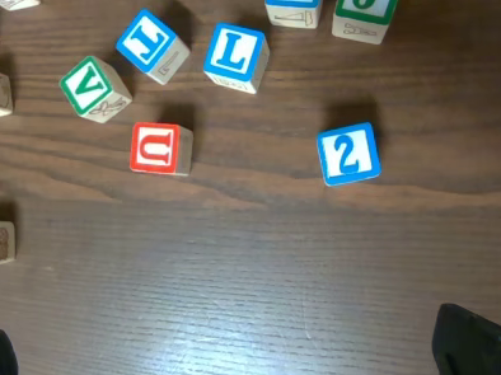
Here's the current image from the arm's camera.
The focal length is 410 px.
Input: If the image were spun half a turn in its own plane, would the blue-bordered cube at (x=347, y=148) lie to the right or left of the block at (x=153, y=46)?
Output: Left
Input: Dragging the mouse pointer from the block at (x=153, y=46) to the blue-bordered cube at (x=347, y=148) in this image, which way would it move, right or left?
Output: Right
